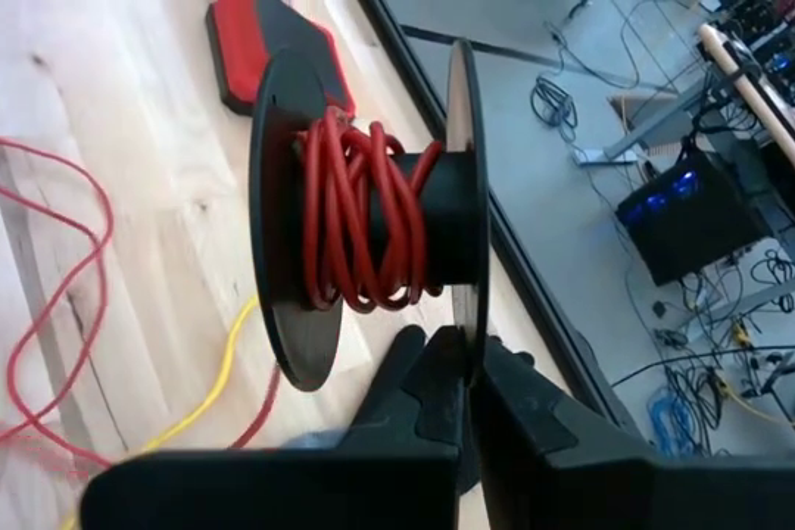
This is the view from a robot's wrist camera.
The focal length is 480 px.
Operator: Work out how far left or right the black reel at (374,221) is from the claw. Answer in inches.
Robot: I'd say 0.8 in to the left.
